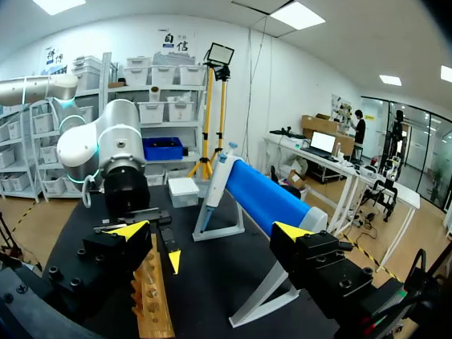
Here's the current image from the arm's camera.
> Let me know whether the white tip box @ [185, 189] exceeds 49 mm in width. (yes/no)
Yes
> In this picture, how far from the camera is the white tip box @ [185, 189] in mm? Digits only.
640
